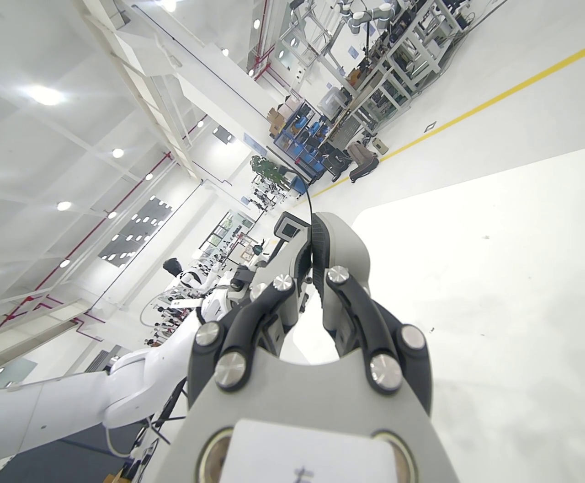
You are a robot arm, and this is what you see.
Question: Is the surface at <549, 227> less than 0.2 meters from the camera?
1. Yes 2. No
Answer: 2

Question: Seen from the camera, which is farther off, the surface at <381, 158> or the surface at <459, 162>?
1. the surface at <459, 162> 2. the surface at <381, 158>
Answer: 2

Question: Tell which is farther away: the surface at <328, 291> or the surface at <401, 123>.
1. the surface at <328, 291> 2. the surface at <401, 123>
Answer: 2

